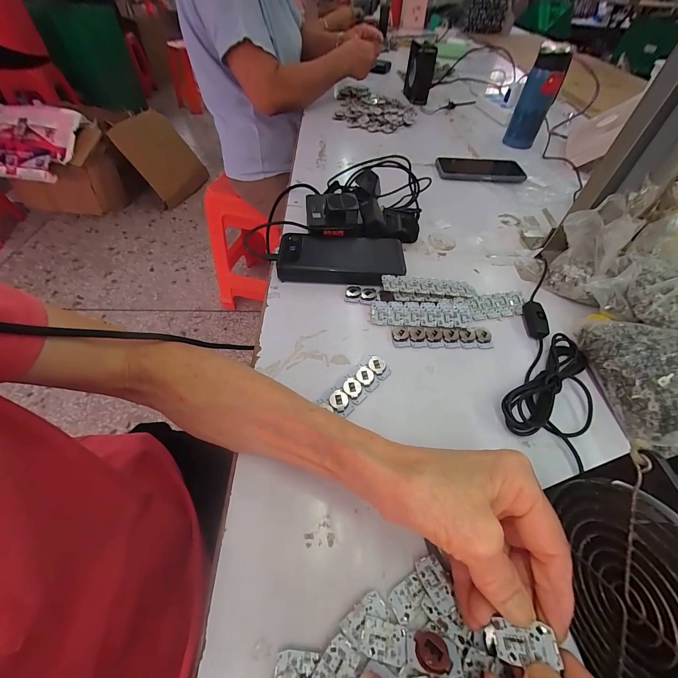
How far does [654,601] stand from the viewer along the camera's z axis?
0.146 meters

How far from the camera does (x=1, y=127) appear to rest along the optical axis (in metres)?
1.680

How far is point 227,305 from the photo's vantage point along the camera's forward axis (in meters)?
1.444

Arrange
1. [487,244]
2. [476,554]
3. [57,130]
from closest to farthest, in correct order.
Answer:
[476,554] → [487,244] → [57,130]

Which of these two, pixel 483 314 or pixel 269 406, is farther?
pixel 483 314

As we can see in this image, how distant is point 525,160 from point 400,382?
2.210ft

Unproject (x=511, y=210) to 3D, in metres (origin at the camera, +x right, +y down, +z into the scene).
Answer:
(0.293, -0.219, 0.530)

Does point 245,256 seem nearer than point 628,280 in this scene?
No

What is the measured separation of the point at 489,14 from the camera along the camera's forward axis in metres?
1.725

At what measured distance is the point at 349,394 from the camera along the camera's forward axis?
0.930 feet

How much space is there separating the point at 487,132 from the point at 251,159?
2.090ft

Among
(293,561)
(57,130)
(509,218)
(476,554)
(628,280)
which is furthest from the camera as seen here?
(57,130)

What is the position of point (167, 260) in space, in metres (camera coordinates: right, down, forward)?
(-0.926, -0.425, 1.687)

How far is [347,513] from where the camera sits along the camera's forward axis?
8.98 inches

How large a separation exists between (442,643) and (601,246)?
1.306 ft

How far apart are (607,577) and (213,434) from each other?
25.8cm

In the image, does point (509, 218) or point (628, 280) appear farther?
point (509, 218)

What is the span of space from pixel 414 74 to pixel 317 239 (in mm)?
788

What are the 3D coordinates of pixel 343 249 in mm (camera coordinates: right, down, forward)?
(6, -114, 397)

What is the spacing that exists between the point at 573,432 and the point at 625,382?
0.230 feet

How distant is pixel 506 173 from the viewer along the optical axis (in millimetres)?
608

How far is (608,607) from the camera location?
16.8cm

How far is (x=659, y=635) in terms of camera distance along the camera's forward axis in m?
0.143
